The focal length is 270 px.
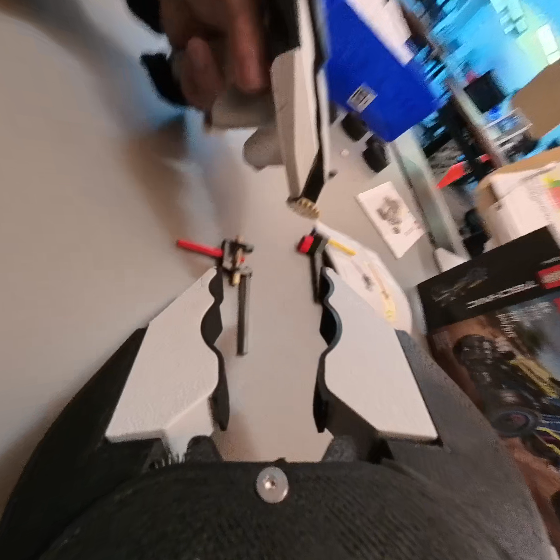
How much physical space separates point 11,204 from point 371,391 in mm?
182

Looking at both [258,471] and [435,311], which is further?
[435,311]

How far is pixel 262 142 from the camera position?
19.5 cm

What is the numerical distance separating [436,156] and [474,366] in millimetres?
2713

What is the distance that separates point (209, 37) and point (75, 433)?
23.0 cm

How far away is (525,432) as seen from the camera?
0.789 feet

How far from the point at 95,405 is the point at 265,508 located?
4.8cm

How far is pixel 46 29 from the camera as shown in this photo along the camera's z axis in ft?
0.634

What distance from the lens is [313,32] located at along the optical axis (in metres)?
0.164

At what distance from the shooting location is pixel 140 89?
223 millimetres

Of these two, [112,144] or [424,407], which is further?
[112,144]

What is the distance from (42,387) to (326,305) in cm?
12.3

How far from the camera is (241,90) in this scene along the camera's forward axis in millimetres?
155

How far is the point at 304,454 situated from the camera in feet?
0.556

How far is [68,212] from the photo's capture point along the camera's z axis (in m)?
0.149

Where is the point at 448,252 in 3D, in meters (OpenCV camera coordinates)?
(0.309, -0.047, 0.517)

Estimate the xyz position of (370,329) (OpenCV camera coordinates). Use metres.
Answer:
(0.030, 0.017, 0.091)

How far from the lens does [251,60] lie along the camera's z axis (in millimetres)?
147

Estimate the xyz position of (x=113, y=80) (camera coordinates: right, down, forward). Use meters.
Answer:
(-0.125, -0.149, 0.211)

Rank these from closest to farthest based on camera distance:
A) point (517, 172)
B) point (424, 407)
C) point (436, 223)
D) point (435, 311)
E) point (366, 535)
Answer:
point (366, 535) → point (424, 407) → point (435, 311) → point (517, 172) → point (436, 223)

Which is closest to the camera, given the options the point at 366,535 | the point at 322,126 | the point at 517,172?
the point at 366,535

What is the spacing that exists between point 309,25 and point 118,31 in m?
0.184
